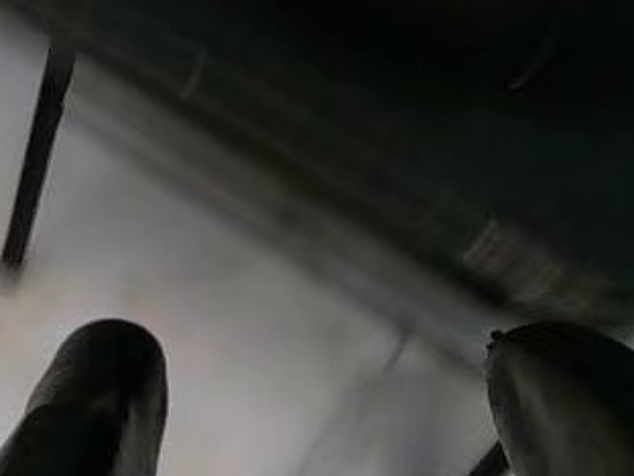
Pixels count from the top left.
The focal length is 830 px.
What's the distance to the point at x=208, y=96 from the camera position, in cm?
From the lens, the point at x=208, y=96 is about 32.5 cm away.
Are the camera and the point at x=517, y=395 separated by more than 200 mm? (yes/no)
no
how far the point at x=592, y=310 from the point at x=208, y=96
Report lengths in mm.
Measured point to point, the point at x=592, y=310 and the point at x=208, y=96 are 164 mm apart.
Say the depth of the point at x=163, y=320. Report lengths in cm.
The point at x=163, y=320 is at a depth of 72.7 cm.
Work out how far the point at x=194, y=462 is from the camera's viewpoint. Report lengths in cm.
The point at x=194, y=462 is at a depth of 66.0 cm.
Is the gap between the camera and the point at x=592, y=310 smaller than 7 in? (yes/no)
no
